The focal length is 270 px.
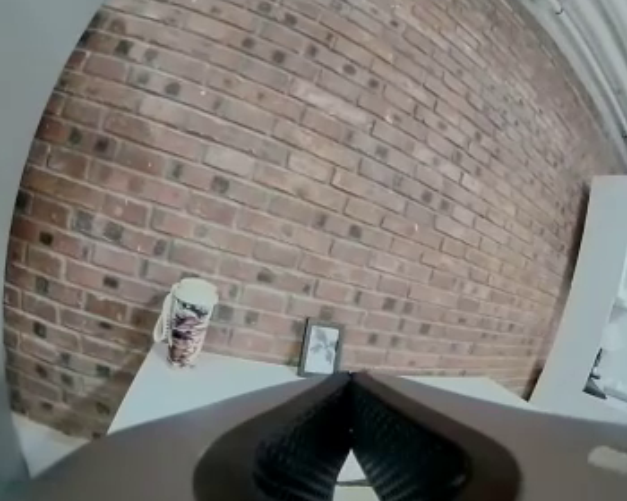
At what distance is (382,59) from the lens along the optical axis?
2.130ft

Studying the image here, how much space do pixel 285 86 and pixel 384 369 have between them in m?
0.849

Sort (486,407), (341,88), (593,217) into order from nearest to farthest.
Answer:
1. (486,407)
2. (341,88)
3. (593,217)

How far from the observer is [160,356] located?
54.0 cm

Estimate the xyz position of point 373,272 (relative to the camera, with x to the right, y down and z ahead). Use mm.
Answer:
(165, 63, 737)

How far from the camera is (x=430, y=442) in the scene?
62mm

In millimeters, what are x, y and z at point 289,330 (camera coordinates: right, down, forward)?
(-64, 206, 690)

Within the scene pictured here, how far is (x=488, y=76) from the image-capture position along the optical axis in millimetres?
763

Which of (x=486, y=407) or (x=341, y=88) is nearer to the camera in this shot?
(x=486, y=407)

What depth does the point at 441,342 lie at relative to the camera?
33.86 inches

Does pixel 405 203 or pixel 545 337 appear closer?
pixel 405 203

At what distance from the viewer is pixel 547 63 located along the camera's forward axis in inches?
34.22

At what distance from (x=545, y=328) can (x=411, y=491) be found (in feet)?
5.228

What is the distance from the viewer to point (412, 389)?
90 mm

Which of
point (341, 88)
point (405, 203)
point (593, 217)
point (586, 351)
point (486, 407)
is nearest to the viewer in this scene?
point (486, 407)

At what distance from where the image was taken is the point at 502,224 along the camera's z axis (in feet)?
2.865

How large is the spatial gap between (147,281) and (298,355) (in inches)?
16.31

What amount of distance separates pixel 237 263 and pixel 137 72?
500 millimetres

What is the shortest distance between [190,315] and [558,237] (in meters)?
1.524

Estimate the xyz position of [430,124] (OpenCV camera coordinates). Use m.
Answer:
(0.344, -0.381, 0.722)

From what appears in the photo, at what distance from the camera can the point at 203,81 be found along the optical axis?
543 millimetres

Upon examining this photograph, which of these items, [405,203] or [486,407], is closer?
[486,407]

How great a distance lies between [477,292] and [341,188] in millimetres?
645
